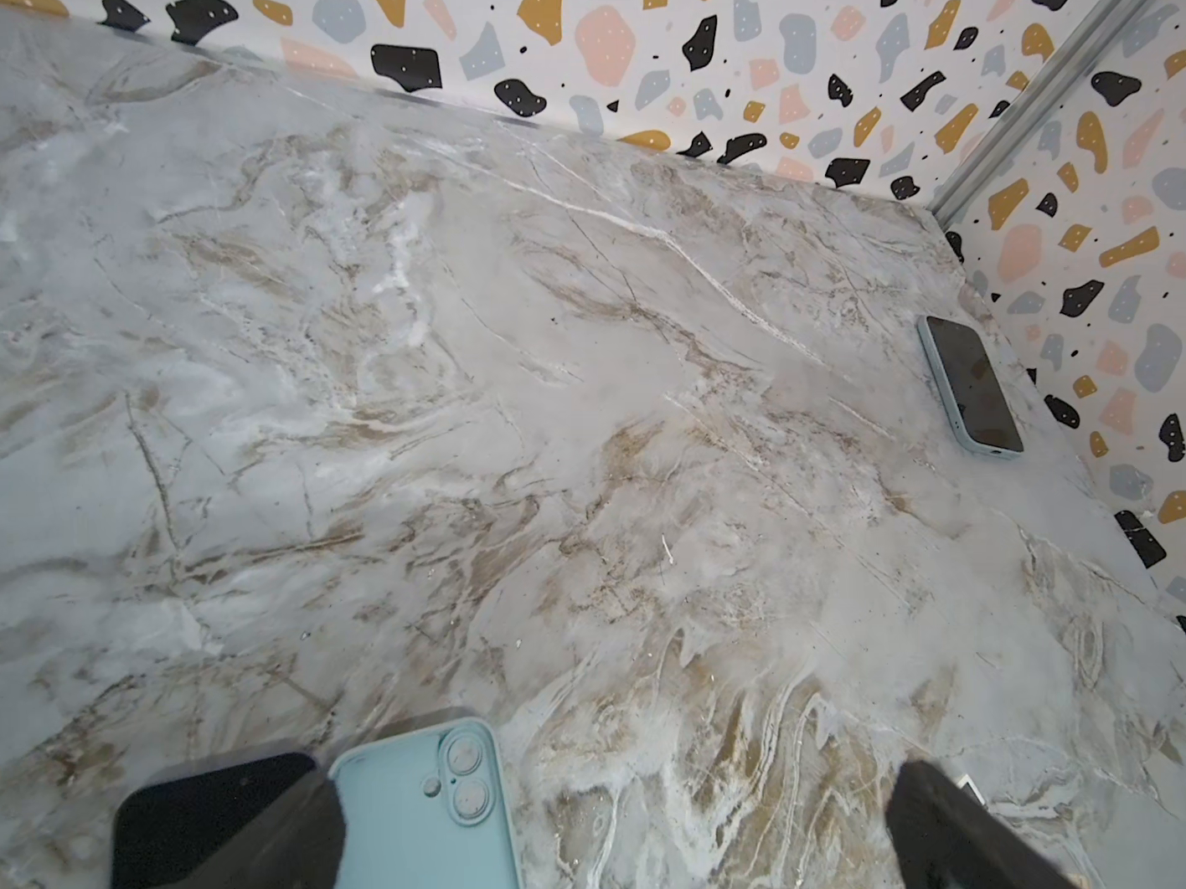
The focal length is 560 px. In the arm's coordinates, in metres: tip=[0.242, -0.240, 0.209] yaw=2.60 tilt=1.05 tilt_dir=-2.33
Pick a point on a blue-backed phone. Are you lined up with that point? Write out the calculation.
Blue-backed phone: at (430, 833)
Where the gripper would land, going straight down: (455, 840)
Error right in the picture ≈ -0.012 m
Error up in the picture ≈ 0.002 m
Picture right, in the arm's axes = (cos(yaw), sin(yaw)) = (cos(2.60), sin(2.60)) = (-0.857, 0.516)
Picture up, in the arm's axes = (-sin(yaw), cos(yaw)) = (-0.516, -0.857)
Move = error right × picture right + error up × picture up = -0.012 × (-0.857, 0.516) + 0.002 × (-0.516, -0.857) = (0.009, -0.008) m
Goal = tip + move = (0.242, -0.240) + (0.009, -0.008) = (0.251, -0.248) m
Length of the move = √(0.009² + (-0.008)²) = 0.012 m
Lined up (within 0.02 m)? 0.012 < 0.02, so yes
